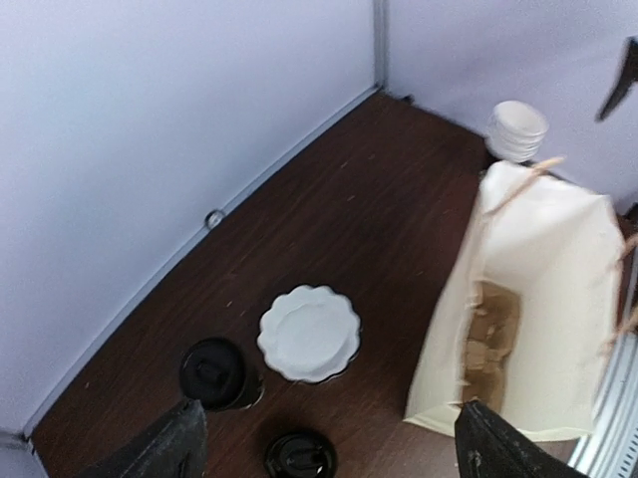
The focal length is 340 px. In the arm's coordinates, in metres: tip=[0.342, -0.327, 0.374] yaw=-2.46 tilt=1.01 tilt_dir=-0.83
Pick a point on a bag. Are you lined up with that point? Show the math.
Bag: at (543, 239)
Spot straight below the gripper: (357, 440)
Gap right in the picture ~ 0.216 m
Gap up in the picture ~ 0.177 m
Picture right, in the arm's axes = (cos(yaw), sin(yaw)) = (cos(-2.46), sin(-2.46)) = (-0.777, -0.630)
Picture up, in the arm's axes = (-sin(yaw), cos(yaw)) = (0.630, -0.777)
Move = gap right * picture right + gap up * picture up = 0.216 * (-0.777, -0.630) + 0.177 * (0.630, -0.777) = (-0.056, -0.274) m
Goal = tip + move = (0.342, -0.327) + (-0.056, -0.274) = (0.286, -0.601) m
Length of the move = sqrt((-0.056)**2 + (-0.274)**2) = 0.280 m
Lined up (within 0.02 m)? 0.280 >= 0.02, so no
